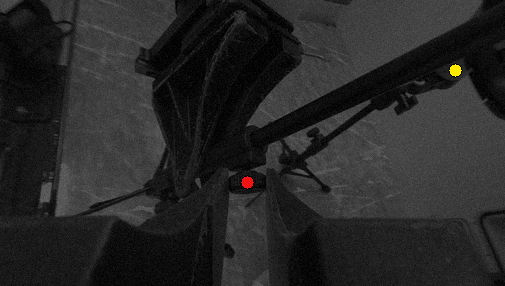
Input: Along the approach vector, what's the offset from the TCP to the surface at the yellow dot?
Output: 0.134 m or so.
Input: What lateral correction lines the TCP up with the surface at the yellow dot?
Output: 0.200 m to the right, approximately.
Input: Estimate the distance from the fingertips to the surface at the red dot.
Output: About 0.008 m from the surface at the red dot.
